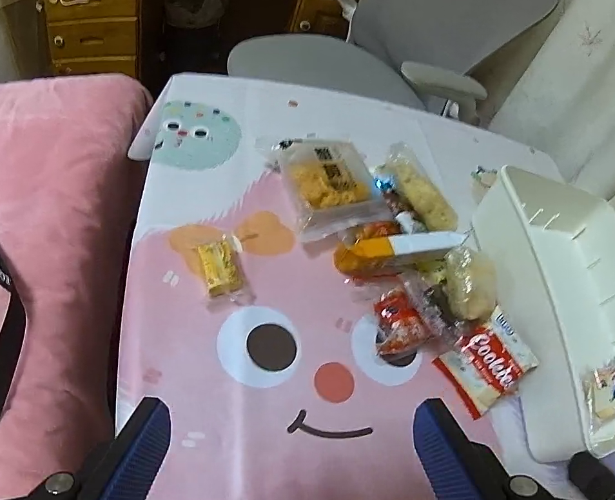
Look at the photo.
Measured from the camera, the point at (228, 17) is 142.8 centimeters away.
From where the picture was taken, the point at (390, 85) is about 97.4 centimeters away.
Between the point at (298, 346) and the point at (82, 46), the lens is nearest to the point at (298, 346).
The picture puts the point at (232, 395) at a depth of 28.3 centimeters.
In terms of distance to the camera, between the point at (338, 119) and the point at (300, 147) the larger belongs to the point at (338, 119).
